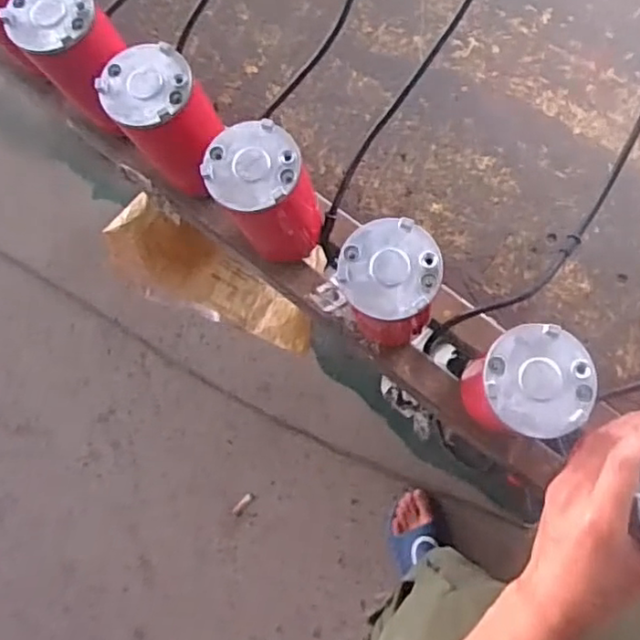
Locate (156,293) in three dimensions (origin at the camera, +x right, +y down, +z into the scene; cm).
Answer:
(-33.1, -6.3, 129.1)

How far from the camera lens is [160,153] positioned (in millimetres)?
570

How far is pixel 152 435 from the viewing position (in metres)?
1.447

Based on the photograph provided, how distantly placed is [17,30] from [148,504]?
44.03 inches

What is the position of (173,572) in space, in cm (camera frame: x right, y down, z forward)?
(-29.9, 51.6, 141.1)

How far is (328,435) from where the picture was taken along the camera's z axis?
139.1cm

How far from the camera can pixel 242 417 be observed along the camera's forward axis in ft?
4.684

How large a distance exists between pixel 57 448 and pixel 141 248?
53.8cm

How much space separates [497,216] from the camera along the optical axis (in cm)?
61.9

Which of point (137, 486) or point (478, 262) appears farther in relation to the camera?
point (137, 486)

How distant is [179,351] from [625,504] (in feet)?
3.969

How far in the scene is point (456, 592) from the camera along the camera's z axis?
68.6 cm

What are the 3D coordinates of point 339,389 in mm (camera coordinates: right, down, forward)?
(48, 144, 1396)

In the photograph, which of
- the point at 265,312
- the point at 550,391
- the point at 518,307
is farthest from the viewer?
the point at 265,312

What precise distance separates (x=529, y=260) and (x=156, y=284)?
0.868m

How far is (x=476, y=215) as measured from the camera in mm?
623

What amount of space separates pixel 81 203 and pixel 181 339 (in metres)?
0.425

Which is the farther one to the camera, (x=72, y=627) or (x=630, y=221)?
(x=72, y=627)

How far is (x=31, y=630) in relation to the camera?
1427 millimetres

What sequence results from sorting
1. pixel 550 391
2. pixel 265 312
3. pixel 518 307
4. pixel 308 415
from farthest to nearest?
pixel 308 415 > pixel 265 312 > pixel 518 307 > pixel 550 391

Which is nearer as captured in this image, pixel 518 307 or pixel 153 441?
pixel 518 307

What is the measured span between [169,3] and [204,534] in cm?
108.5

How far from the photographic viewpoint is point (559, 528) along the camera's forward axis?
16.74 inches
